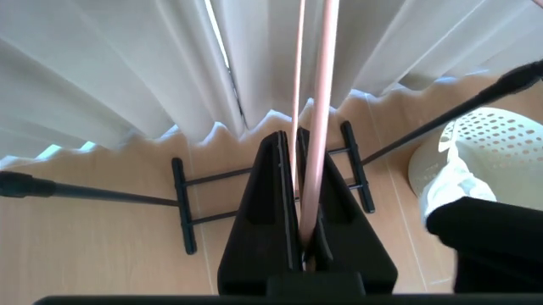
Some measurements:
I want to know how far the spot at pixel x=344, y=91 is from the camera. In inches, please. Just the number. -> 41.9
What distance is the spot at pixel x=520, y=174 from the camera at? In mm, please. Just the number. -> 1035
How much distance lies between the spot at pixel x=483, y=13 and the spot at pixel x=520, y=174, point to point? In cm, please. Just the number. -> 63.1
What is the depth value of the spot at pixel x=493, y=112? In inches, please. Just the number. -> 37.5
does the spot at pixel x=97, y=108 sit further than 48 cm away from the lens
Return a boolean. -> True
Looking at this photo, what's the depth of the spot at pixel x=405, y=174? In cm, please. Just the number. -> 120.7
